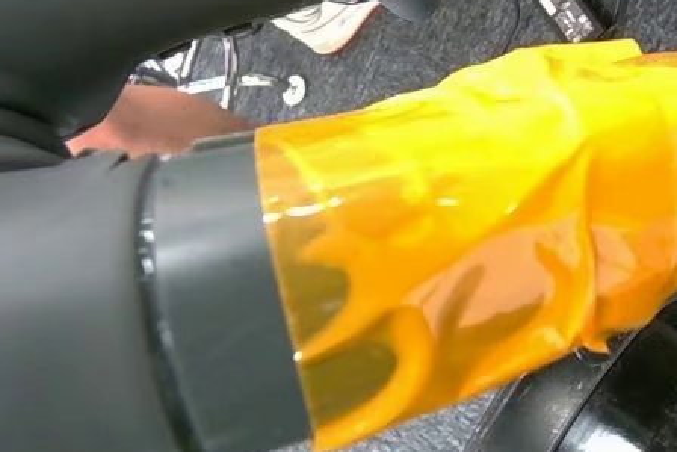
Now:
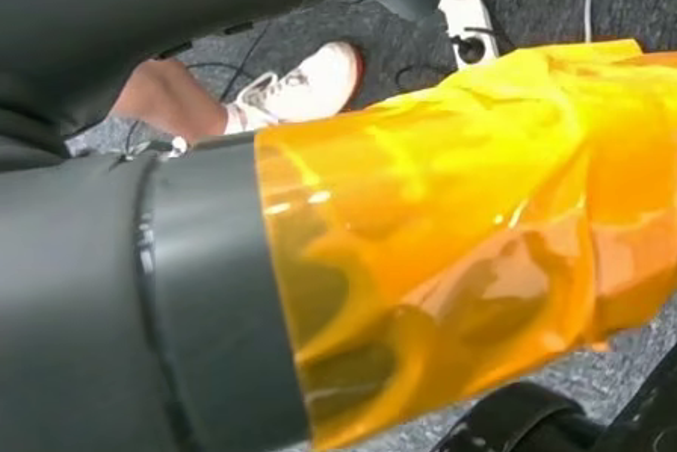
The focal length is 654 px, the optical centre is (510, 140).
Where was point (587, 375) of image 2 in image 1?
hidden
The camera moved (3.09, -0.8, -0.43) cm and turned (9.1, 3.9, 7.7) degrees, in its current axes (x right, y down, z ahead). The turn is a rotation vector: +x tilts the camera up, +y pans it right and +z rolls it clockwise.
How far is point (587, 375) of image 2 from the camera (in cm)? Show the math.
Same point in image 1: hidden, so can't triangulate
Estimated depth ≈ 68.1 cm
